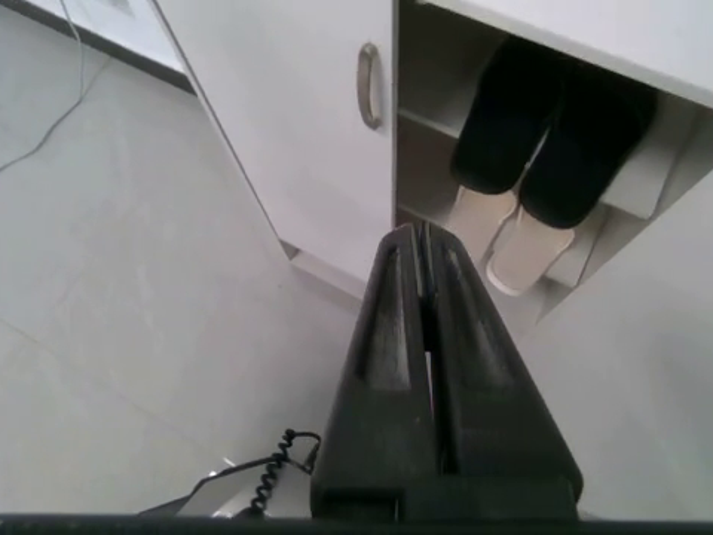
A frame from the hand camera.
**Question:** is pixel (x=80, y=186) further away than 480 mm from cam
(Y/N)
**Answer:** Y.

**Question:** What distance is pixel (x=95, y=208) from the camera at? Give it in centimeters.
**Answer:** 95.3 cm.

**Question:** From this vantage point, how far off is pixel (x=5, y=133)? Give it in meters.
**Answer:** 1.059 m.

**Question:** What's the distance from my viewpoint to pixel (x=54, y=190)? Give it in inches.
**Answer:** 38.9 in.

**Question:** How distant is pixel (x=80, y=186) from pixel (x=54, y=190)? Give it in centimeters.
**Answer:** 5.8 cm.

